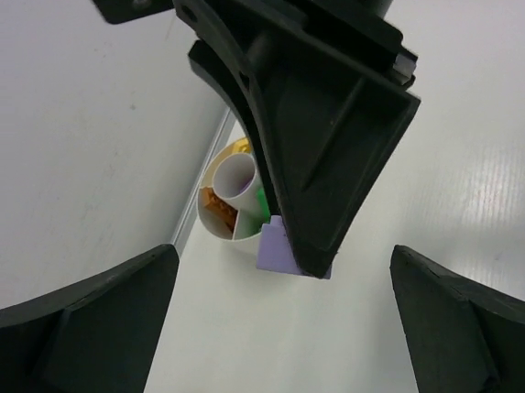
In this image, how far are the gripper's fingertips from the purple lego at (276, 255) in cm? -> 0.3 centimetres
